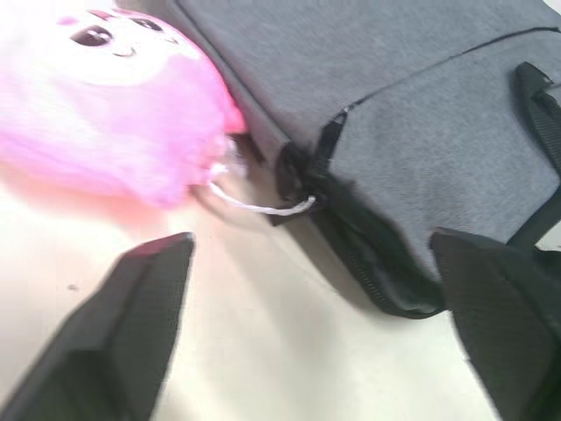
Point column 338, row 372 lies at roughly 14 cm from the camera.
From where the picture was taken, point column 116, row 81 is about 11 cm away.
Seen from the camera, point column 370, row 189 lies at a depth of 14 cm.
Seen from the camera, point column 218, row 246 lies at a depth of 15 cm.
